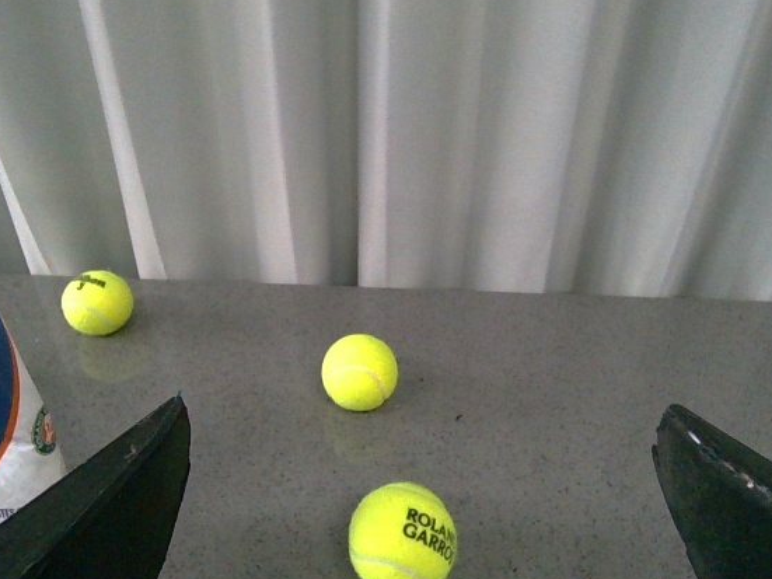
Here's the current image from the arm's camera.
How far forward is the yellow ball at x=402, y=536, measured from the fingertips along where the gripper points?
a. 6.9 centimeters
b. 3.5 centimeters
c. 13.5 centimeters
Answer:
c. 13.5 centimeters
Looking at the wrist camera feed, what's the up/down separation between the yellow ball at x=402, y=536 and the gripper's pointing line?
a. 21.8 centimeters up
b. 21.8 centimeters down
Answer:
b. 21.8 centimeters down
